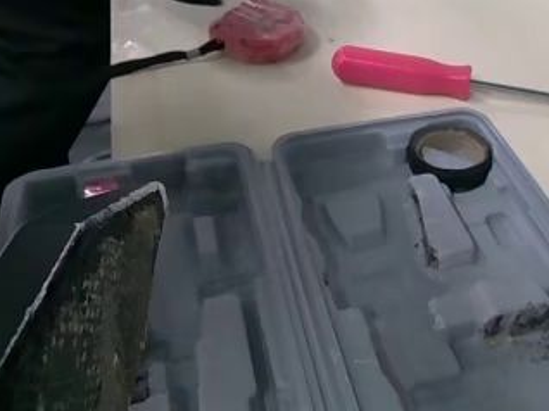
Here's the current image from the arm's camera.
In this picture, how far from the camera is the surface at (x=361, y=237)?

About 12.2in.

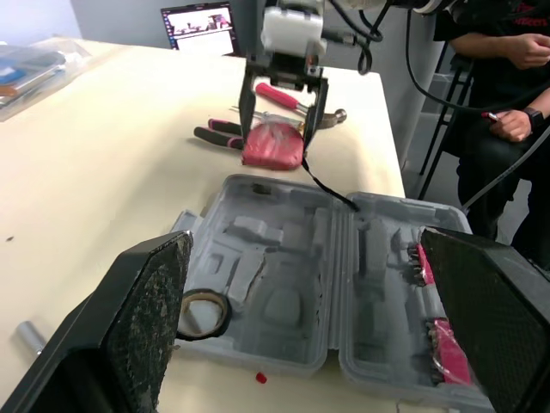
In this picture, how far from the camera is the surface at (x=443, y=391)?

About 7.8in.

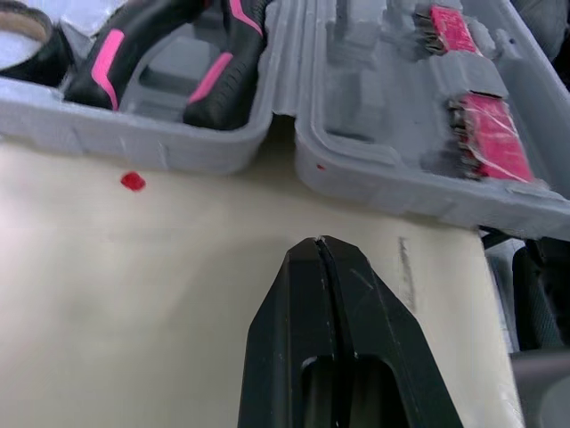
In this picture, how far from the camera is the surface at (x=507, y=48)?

About 6.5in.

